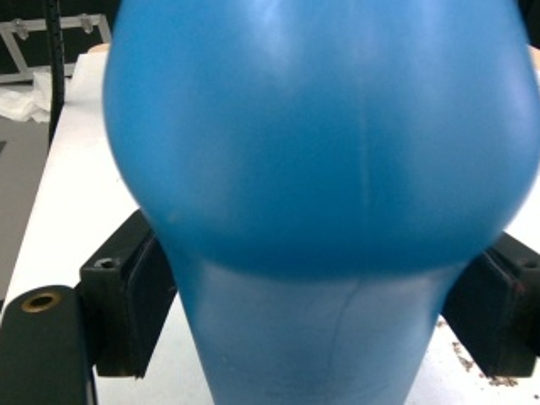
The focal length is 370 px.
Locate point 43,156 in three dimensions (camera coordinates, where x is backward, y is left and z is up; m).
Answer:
(-1.415, 0.890, 0.182)

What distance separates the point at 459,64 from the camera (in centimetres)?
3.9

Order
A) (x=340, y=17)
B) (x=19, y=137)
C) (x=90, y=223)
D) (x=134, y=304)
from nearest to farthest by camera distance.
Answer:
(x=340, y=17), (x=134, y=304), (x=90, y=223), (x=19, y=137)

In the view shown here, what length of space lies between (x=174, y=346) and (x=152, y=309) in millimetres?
118

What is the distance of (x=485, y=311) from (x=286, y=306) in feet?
0.16

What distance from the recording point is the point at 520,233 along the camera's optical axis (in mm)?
234

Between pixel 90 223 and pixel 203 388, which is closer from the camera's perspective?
pixel 203 388

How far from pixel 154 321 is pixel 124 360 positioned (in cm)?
1.2

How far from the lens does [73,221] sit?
247 millimetres

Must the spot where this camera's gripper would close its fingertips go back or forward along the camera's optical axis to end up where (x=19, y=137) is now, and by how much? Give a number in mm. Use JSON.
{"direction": "forward", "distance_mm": 1391}

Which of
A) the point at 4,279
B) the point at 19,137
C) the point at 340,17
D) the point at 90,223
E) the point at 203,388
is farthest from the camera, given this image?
the point at 19,137

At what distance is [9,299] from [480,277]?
0.23 meters

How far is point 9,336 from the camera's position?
0.05 m

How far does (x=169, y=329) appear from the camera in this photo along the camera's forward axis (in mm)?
190

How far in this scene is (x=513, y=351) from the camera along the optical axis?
0.223 feet

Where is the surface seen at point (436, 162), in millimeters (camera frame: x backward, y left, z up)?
(-40, -18, 4)

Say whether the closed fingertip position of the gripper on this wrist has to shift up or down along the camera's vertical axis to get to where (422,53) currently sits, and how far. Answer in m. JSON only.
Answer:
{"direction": "up", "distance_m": 0.022}

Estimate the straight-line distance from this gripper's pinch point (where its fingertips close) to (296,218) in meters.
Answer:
0.07

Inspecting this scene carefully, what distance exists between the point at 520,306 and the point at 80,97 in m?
0.42

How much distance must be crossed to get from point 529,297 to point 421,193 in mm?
44

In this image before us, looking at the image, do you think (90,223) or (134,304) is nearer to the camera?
(134,304)

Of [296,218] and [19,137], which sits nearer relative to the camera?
[296,218]

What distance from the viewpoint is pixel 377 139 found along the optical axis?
0.04m

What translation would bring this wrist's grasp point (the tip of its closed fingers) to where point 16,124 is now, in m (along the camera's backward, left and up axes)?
(-1.470, 1.123, 0.351)

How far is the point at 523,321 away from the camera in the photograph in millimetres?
68

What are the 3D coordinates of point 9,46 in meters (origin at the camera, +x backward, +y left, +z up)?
(-1.556, 1.128, 0.676)

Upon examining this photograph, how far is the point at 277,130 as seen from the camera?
3.8 cm
